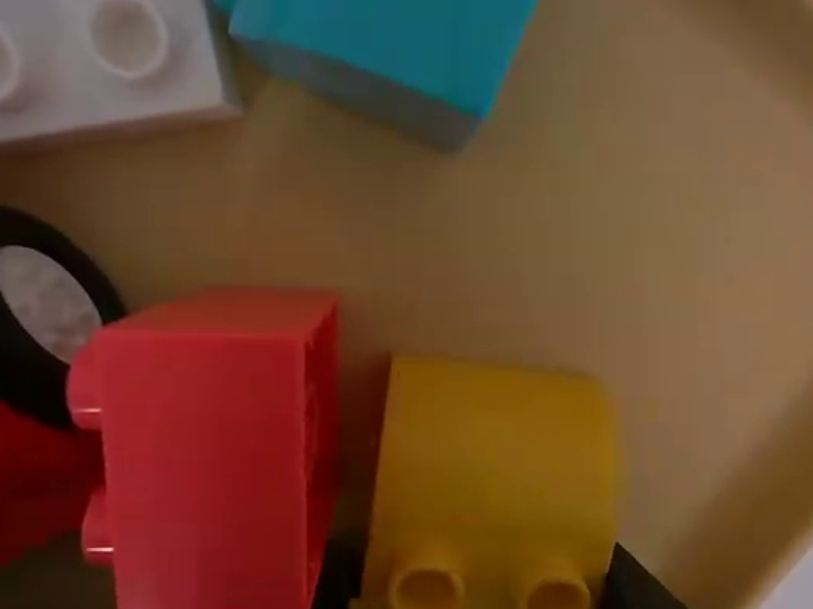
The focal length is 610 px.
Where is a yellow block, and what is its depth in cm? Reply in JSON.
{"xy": [495, 520], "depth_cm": 7.5}
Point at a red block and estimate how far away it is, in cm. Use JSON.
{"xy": [209, 390], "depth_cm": 5.7}
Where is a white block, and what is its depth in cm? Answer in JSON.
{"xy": [57, 54], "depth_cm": 7.1}
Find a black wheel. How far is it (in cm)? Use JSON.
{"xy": [28, 296], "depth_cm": 6.7}
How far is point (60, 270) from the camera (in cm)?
7.5
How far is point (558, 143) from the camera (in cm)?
8.7
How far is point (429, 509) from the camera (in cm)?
7.5
